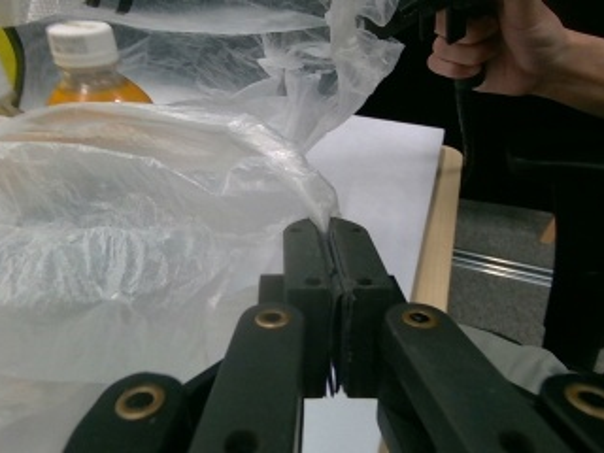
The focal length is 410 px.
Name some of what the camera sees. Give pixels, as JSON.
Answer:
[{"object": "bottle", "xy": [85, 65]}]

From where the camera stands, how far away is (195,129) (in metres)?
0.153

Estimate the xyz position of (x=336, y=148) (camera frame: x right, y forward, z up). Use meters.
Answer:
(0.039, 0.469, 0.089)

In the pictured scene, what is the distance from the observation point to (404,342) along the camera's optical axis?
0.066 m

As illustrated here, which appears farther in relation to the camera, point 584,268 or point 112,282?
point 584,268

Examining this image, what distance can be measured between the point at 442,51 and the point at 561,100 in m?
0.122

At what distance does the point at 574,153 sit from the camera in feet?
1.248

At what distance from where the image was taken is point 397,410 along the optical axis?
71mm

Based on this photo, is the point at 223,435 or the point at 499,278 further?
the point at 499,278

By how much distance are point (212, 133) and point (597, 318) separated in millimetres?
504

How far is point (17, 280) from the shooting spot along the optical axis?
0.586 feet

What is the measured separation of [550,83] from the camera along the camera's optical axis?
34.1cm

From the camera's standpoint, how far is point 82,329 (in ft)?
0.611

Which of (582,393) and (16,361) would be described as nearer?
(582,393)

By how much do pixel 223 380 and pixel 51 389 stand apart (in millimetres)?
196

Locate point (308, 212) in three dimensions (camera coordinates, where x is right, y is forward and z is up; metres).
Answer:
(0.002, 0.129, 0.004)

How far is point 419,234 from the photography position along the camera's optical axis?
13.74 inches

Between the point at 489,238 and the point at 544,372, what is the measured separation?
1131mm
